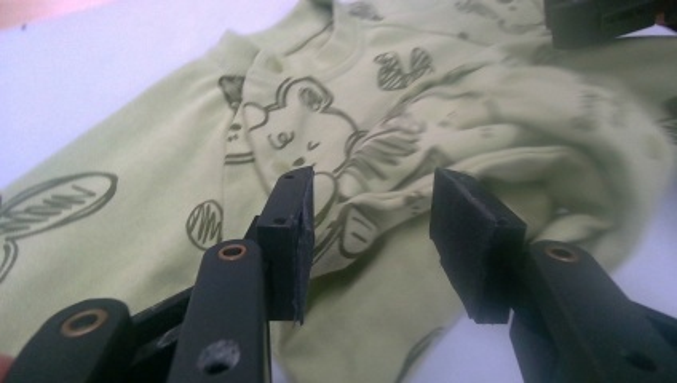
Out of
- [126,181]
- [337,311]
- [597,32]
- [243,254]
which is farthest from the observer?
[597,32]

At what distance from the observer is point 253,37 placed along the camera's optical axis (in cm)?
21.3

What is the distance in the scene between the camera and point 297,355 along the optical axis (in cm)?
12.2

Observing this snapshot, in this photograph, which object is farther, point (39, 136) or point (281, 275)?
point (39, 136)

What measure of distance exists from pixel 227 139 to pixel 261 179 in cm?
2.9

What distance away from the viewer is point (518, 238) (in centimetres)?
7.1

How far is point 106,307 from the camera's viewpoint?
61mm

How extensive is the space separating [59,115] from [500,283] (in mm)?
204

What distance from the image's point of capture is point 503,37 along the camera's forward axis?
25.2 cm

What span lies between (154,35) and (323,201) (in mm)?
159

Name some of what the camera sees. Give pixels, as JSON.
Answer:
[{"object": "folded cloth", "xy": [481, 130]}]

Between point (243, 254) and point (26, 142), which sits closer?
point (243, 254)

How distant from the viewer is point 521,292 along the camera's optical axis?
7.0 cm

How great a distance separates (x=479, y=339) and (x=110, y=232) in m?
0.152

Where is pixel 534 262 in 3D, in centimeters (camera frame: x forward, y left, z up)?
(6.7, -3.8, -1.4)

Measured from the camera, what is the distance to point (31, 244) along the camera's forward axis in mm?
133

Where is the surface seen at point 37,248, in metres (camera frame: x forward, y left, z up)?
(0.133, 0.116, -0.022)

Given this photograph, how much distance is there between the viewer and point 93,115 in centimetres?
17.1
